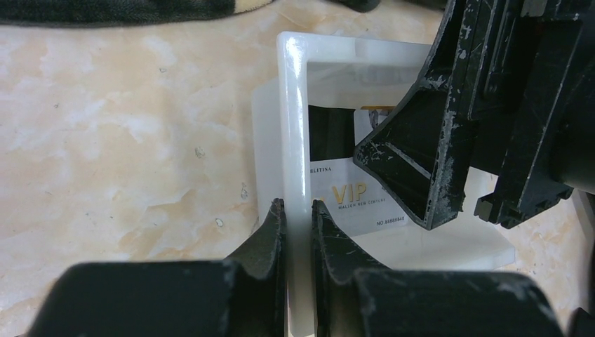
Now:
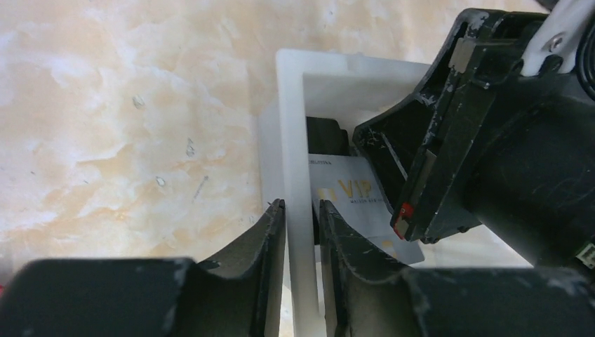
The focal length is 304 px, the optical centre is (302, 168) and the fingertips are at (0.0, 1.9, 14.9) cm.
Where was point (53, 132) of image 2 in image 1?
[130, 180]
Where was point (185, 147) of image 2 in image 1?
[240, 191]
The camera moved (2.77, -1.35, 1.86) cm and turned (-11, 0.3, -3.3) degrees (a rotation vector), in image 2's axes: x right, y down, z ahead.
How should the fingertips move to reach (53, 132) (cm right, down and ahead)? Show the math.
Match in image 1: (130, 180)
Lens distortion: small
Corrected for the turn = (130, 180) rotated by (11, -0.3, 3.3) degrees = (127, 111)
Parallax in x = 127 - 53 = 74 px
Pixels from centre = 127 - 302 = -175 px
Depth = (focal length * move right - pixels from centre * move ahead) / parallax = (304 * 2.77 - (-175) * 1.86) / 74 = (842.08 - (-325.5)) / 74 = 1167.58 / 74 = 15.8 cm
Right of the camera ~ -13.1 cm
Down from the camera ~ -1.9 cm
From the fingertips = (right, down, depth) - fingertips = (-13.1, -1.9, 15.8) - (0.0, 1.9, 14.9) = (-13.1, -3.8, 0.9) cm
Would closing now pinch that exact spot? no
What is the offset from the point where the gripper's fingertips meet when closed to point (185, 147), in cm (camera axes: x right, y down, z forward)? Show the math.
Match in image 1: (240, 191)
Lens distortion: small
Corrected for the turn = (240, 191) rotated by (11, -0.3, 3.3) degrees = (238, 129)
Parallax in x = 238 - 185 = 53 px
Pixels from centre = 238 - 302 = -64 px
Depth = (focal length * move right - pixels from centre * move ahead) / parallax = (304 * 2.77 - (-64) * 1.86) / 53 = (842.08 - (-119.04)) / 53 = 961.12 / 53 = 18.1 cm
Right of the camera = (x - centre x) * depth / focal length = (185 - 302) * 18.1 / 304 = -7.0 cm
Down from the camera = (y - centre y) * depth / focal length = (147 - 168) * 18.1 / 304 = -1.3 cm
From the fingertips = (right, down, depth) - fingertips = (-7.0, -1.3, 18.1) - (0.0, 1.9, 14.9) = (-7.0, -3.2, 3.2) cm
Would closing now pinch that exact spot? no
